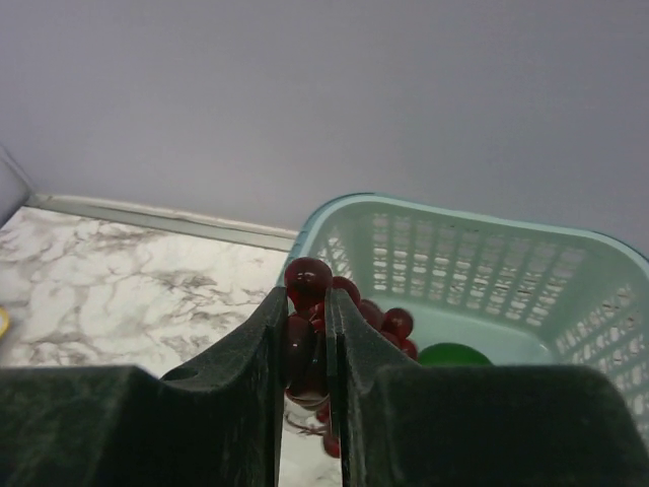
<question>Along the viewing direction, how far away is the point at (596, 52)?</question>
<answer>Approximately 0.290 m</answer>
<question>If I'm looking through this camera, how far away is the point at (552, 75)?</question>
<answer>Approximately 0.312 m</answer>
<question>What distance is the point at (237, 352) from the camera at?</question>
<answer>Approximately 0.086 m</answer>
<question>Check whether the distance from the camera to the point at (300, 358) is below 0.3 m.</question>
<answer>Yes</answer>
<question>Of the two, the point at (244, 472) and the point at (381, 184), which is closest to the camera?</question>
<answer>The point at (244, 472)</answer>
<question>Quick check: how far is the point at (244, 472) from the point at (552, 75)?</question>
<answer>Approximately 0.356 m</answer>
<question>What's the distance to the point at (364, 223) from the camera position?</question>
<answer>Approximately 0.408 m</answer>
